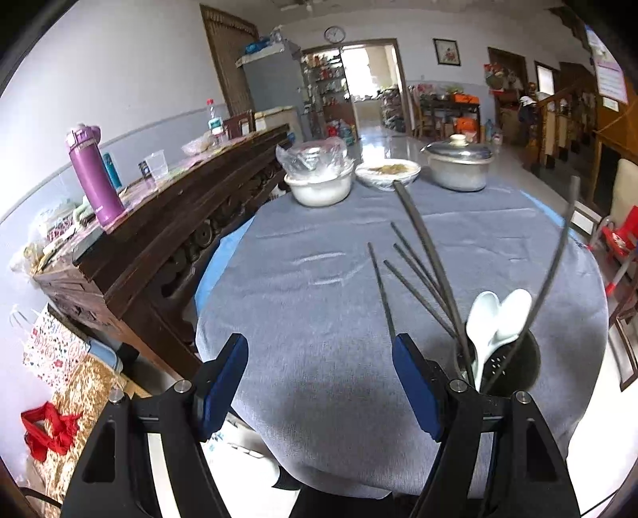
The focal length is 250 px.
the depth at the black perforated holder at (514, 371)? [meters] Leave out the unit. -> 0.148
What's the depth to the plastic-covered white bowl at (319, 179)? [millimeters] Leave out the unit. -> 550
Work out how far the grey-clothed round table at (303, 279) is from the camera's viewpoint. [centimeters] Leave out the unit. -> 41.2
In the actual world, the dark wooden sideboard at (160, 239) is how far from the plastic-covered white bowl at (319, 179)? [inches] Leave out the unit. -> 14.8
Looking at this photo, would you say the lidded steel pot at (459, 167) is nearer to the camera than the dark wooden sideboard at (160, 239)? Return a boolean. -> False
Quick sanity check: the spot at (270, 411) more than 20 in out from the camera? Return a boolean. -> False
